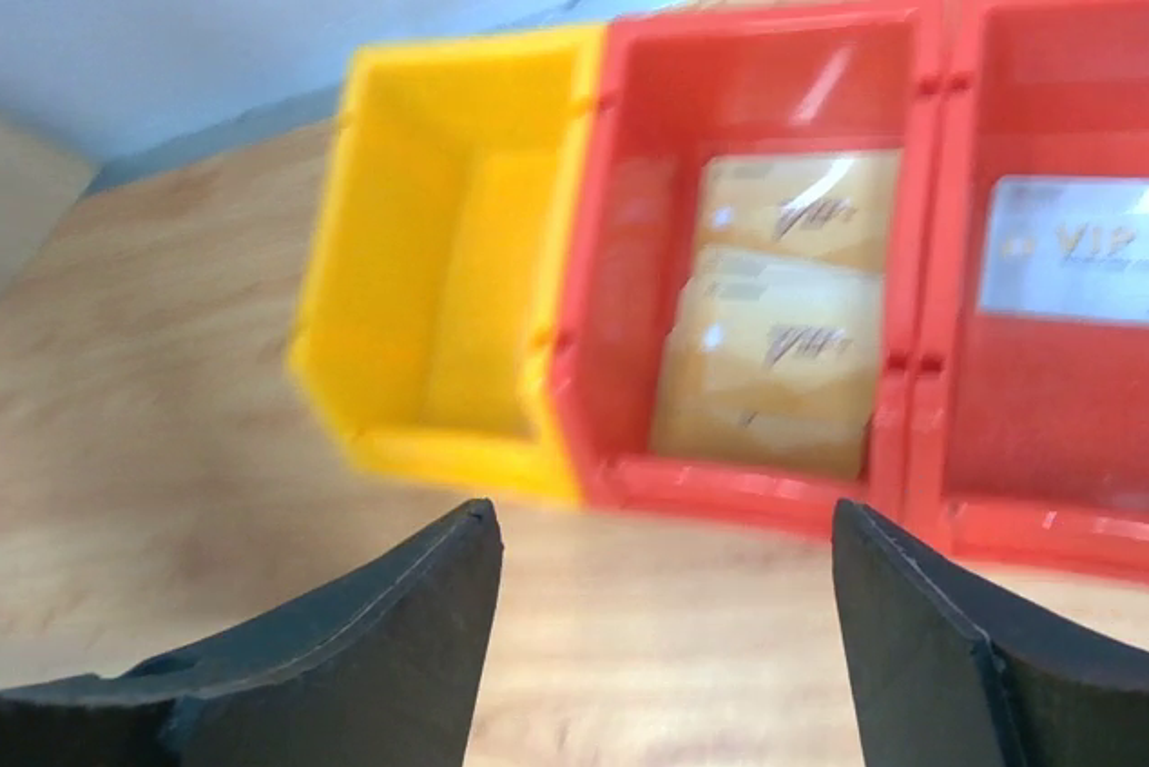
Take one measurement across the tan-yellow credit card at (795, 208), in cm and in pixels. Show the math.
Real size ≈ 4.5 cm
Edge pixels: (790, 253), (802, 154)
Size in pixels = sqrt((802 - 790)^2 + (253 - 154)^2) = 100 px
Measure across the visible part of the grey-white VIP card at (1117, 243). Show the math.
Real size ≈ 5.5 cm
Edge pixels: (1111, 321), (1123, 180)
Size in pixels = sqrt((1123 - 1111)^2 + (321 - 180)^2) = 142 px
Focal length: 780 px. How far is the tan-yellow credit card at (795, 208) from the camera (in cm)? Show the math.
Distance = focal length * real size / size in pixels = 780 * 4.5 / 100 = 35.1 cm
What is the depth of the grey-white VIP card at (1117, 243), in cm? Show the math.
Distance = focal length * real size / size in pixels = 780 * 5.5 / 142 = 30.2 cm
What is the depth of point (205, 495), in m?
0.427
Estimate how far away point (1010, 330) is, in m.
0.295
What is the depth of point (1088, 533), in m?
0.241
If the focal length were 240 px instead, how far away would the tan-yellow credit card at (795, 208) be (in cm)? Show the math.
Distance = focal length * real size / size in pixels = 240 * 4.5 / 100 = 10.8 cm
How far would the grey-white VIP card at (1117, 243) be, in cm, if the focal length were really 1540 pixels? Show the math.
Distance = focal length * real size / size in pixels = 1540 * 5.5 / 142 = 59.6 cm
